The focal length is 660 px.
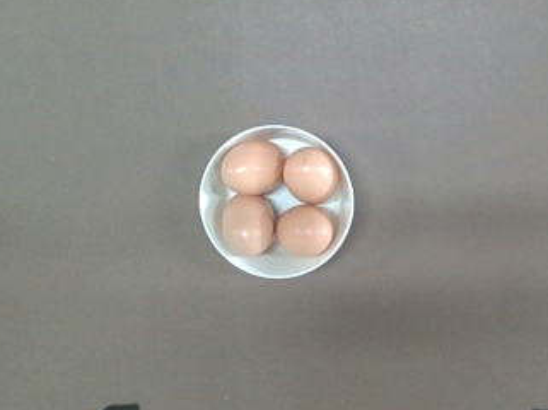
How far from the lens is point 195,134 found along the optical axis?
1.855 feet

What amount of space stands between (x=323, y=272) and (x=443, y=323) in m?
0.11

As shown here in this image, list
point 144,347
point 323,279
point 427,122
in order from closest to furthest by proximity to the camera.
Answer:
point 427,122 → point 323,279 → point 144,347

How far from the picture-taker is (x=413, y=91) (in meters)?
0.53

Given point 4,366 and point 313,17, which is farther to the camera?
point 4,366

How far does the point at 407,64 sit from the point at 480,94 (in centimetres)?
6.5

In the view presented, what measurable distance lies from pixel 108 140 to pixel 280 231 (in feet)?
0.55

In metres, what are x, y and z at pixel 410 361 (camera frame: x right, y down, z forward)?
(0.118, 0.135, 0.565)

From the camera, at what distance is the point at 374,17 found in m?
0.53

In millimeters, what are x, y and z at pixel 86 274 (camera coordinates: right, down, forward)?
(-158, 59, 602)

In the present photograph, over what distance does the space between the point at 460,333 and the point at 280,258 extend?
16.8 cm

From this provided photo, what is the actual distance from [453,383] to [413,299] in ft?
0.27

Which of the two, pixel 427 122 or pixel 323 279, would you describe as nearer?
pixel 427 122

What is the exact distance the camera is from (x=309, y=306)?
57.2 centimetres

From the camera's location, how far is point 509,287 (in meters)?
0.54

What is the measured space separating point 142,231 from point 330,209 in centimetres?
16.5

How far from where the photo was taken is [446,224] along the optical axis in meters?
0.54

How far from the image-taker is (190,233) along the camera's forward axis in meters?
0.58

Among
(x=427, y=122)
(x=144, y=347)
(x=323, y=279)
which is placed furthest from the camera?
(x=144, y=347)

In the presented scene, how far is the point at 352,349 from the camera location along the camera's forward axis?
1.877ft

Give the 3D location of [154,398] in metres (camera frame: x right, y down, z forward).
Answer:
(-0.102, 0.170, 0.610)

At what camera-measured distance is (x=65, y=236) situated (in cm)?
60.0

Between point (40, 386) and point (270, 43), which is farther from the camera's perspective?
point (40, 386)
